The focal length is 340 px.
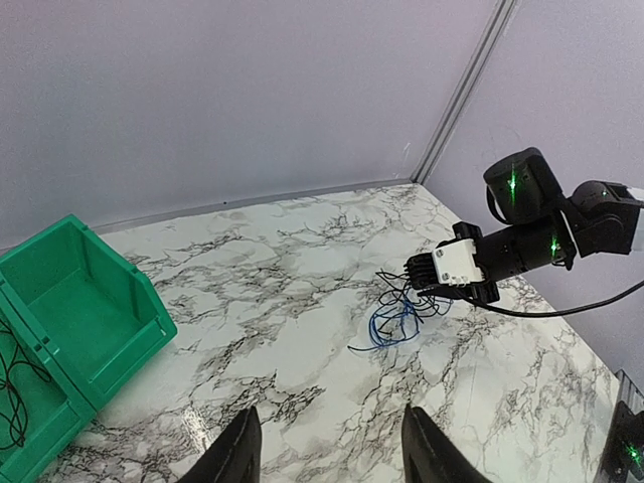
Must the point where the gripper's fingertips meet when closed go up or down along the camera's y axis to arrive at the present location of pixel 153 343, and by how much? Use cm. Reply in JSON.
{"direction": "down", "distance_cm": 4.0}

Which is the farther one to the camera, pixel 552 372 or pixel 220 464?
pixel 552 372

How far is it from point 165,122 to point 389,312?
1.332ft

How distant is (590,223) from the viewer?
269 mm

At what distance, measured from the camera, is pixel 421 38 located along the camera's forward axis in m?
0.55

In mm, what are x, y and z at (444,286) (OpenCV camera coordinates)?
(135, 44, 380)

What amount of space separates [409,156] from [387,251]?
341 mm

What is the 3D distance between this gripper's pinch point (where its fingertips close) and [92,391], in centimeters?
25.1

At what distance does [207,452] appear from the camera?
67mm

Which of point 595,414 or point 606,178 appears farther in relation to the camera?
point 606,178

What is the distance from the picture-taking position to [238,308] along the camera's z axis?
400mm

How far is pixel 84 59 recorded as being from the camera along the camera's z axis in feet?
0.89

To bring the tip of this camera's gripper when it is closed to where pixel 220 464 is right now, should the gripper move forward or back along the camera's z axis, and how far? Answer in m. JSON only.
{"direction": "back", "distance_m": 0.031}

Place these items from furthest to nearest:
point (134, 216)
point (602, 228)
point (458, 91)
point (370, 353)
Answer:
point (458, 91), point (134, 216), point (370, 353), point (602, 228)

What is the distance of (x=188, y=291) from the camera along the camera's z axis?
0.39 metres

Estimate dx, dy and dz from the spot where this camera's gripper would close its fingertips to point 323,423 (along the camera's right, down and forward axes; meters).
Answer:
(-0.006, 0.129, 0.230)

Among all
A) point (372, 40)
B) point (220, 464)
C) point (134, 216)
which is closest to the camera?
point (220, 464)

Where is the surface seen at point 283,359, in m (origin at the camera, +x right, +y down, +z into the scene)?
(-0.051, 0.125, 0.366)

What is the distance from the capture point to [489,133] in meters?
0.73

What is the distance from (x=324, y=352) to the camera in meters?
0.39

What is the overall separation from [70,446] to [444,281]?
39.6 centimetres

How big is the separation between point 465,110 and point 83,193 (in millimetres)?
824

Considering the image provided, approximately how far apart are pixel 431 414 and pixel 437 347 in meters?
0.11

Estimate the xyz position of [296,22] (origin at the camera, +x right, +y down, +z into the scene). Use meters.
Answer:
(-0.044, -0.313, 0.399)

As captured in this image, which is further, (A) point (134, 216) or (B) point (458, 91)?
(B) point (458, 91)

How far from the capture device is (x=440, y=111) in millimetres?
755

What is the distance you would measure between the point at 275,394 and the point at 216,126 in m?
0.36
